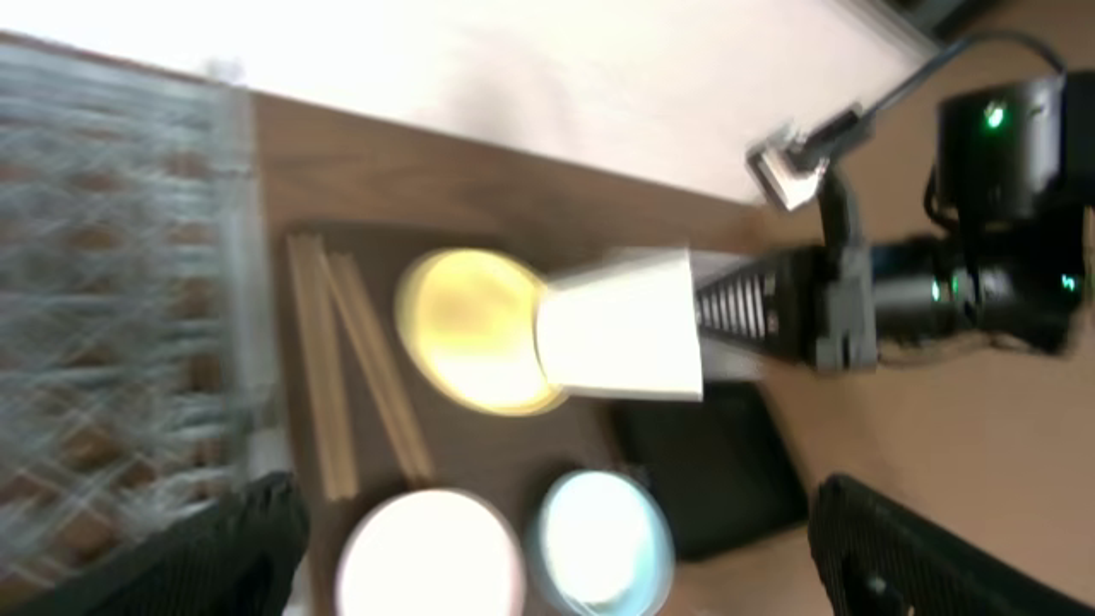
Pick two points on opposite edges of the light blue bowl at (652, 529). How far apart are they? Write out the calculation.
Physical size ≈ 13.2 cm
Edges: (527, 543), (671, 543)
Size in pixels = 671 − 527 = 144 px
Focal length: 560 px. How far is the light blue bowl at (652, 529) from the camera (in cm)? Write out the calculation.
Distance = focal length × physical size / size in pixels = 560 × 13.2 / 144 = 51.3 cm
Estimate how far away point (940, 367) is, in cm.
86.5
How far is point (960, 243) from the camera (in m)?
0.283
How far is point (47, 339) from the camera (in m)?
0.352
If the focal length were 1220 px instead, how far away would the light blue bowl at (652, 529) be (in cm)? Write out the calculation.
Distance = focal length × physical size / size in pixels = 1220 × 13.2 / 144 = 111.8 cm
